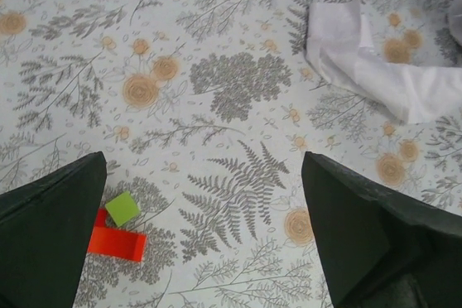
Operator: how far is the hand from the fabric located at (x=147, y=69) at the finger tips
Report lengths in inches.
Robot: About 11.1 inches.
